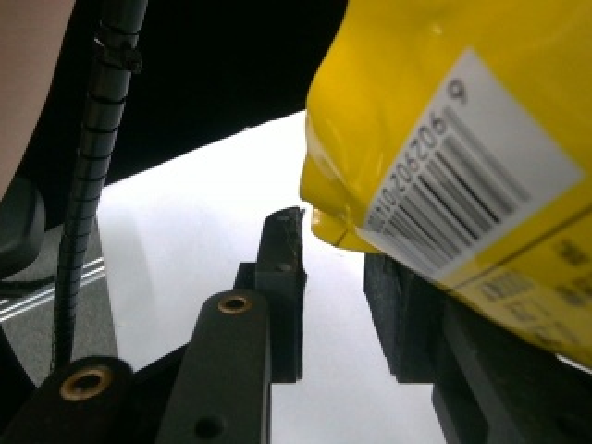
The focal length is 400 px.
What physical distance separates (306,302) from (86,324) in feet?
3.310

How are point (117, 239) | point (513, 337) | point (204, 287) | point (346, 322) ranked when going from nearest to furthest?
1. point (513, 337)
2. point (346, 322)
3. point (204, 287)
4. point (117, 239)

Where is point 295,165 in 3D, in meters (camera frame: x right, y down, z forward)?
(-0.001, -0.049, 0.347)

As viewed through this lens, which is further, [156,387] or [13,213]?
[13,213]

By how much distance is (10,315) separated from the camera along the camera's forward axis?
3.622 feet

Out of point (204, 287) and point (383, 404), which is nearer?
point (383, 404)

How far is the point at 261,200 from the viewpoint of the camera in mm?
327

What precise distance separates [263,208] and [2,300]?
1.173 meters

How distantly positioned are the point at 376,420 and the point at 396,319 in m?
0.149

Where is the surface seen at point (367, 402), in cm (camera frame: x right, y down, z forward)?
(3.8, 9.7, 21.4)

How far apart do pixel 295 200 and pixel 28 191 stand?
18.0cm

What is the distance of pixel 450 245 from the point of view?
7.0 centimetres

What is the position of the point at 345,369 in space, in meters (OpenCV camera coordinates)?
(0.028, 0.084, 0.228)

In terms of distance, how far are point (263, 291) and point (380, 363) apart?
167 millimetres

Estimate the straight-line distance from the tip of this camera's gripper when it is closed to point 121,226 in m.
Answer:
0.274

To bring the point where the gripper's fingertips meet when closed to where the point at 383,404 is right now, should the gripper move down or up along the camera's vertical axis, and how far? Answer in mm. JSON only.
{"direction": "down", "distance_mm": 90}

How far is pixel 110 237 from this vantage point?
331 millimetres

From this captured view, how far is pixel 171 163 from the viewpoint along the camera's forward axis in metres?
0.381

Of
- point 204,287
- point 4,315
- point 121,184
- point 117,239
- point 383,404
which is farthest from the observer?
point 4,315

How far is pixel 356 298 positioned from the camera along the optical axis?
0.839ft

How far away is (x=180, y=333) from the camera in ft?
0.856

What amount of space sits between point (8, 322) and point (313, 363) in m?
1.177

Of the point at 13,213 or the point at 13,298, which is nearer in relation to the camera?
the point at 13,213

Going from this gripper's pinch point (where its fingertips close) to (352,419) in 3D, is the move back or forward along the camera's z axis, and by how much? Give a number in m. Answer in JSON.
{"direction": "forward", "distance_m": 0.098}

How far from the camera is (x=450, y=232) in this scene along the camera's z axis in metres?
0.069

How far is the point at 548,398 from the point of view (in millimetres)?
53

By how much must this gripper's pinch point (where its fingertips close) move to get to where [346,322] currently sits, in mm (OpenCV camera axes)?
(21, 55, 134)
